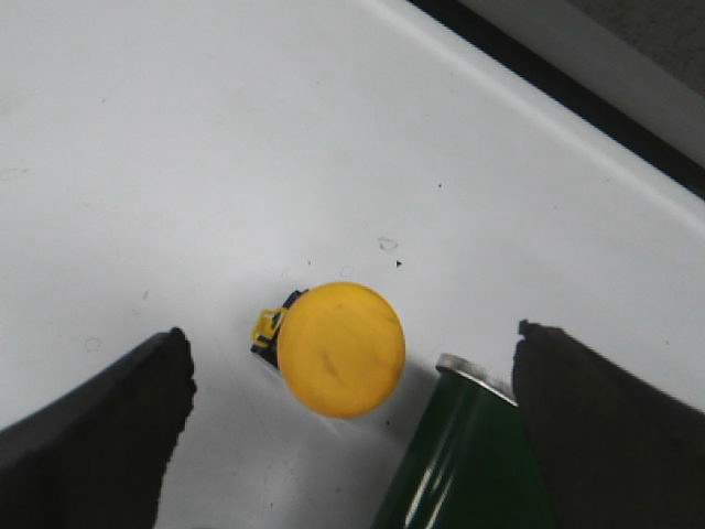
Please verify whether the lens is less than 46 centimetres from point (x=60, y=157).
yes

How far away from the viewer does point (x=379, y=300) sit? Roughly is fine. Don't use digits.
seventeen centimetres

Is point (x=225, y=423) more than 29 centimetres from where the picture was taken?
no

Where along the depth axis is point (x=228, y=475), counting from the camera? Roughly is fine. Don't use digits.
twenty-one centimetres

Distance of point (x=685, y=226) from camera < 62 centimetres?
yes

